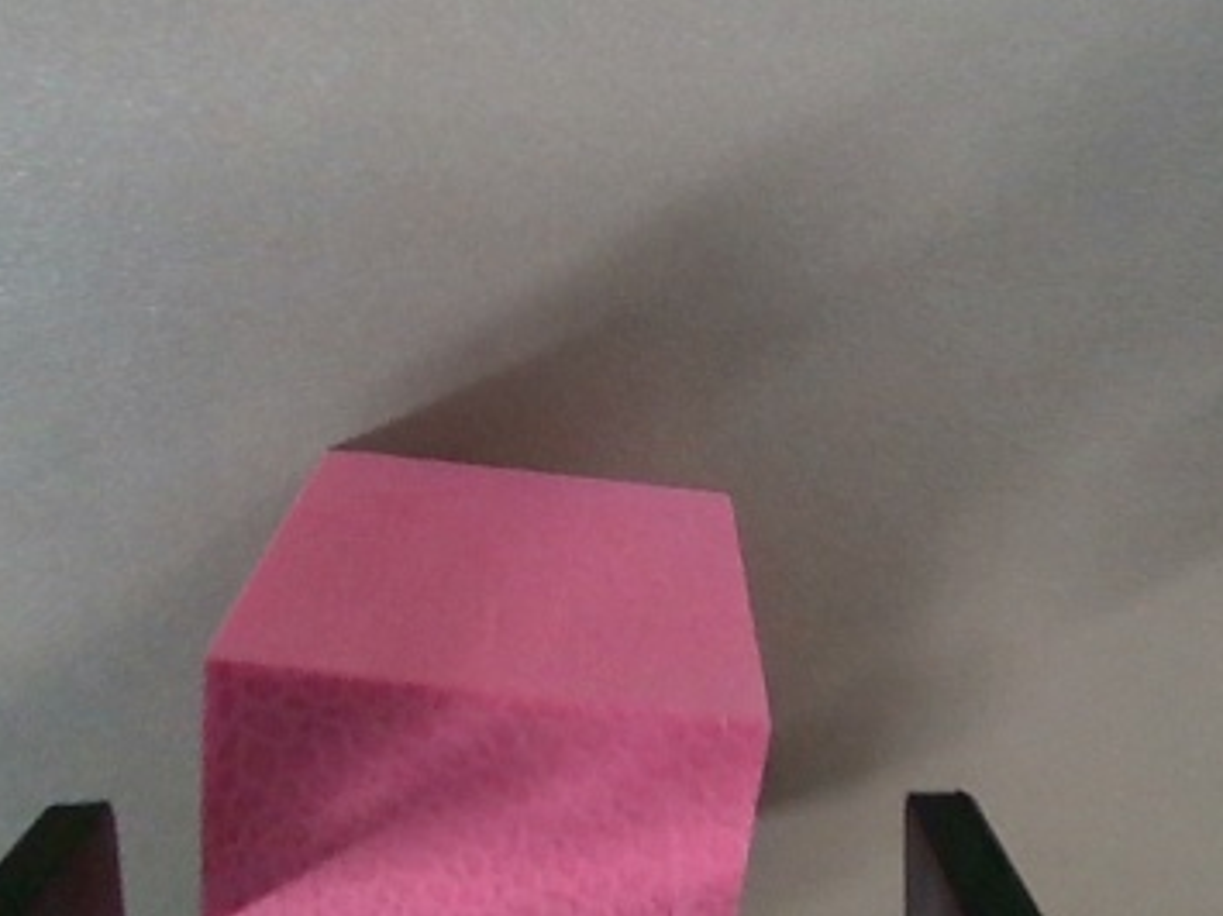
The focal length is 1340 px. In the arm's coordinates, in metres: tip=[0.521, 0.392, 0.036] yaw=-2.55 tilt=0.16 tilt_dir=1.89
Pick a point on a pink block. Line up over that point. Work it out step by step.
Pink block: at (494, 728)
Where the gripper would land: (516, 814)
Error right in the picture ≈ 0.001 m
Error up in the picture ≈ 0.026 m
Picture right, in the arm's axes = (cos(yaw), sin(yaw)) = (cos(-2.55), sin(-2.55)) = (-0.830, -0.558)
Picture up, in the arm's axes = (-sin(yaw), cos(yaw)) = (0.558, -0.830)
Move = error right × picture right + error up × picture up = 0.001 × (-0.830, -0.558) + 0.026 × (0.558, -0.830) = (0.014, -0.022) m
Target = tip + move = (0.521, 0.392) + (0.014, -0.022) = (0.535, 0.370) m
Distance to move = √(0.014² + (-0.022)²) = 0.026 m
Lined up to begin with (within 0.02 m)? 0.026 ≥ 0.02, so no
